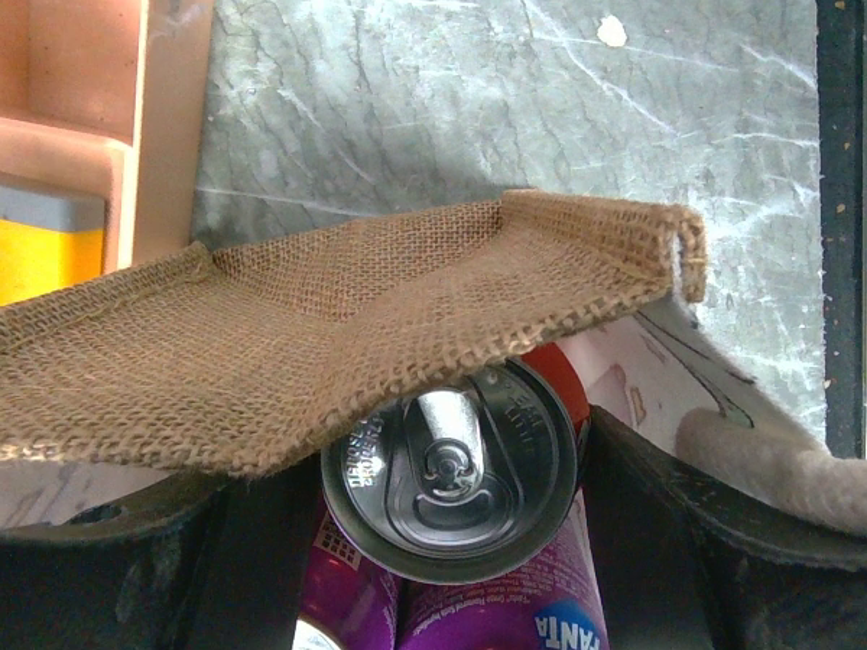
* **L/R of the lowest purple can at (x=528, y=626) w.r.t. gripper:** right
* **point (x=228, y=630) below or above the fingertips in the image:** below
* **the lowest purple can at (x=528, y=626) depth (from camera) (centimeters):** 14
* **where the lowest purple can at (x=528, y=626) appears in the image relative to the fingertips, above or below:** below
